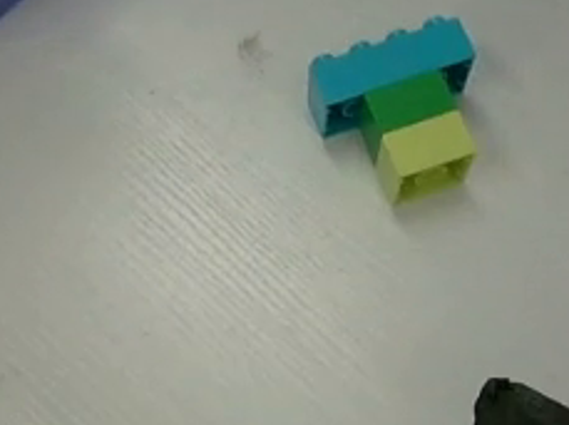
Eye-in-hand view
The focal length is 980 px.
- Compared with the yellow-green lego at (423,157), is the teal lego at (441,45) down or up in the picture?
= up
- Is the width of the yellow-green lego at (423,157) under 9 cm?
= yes
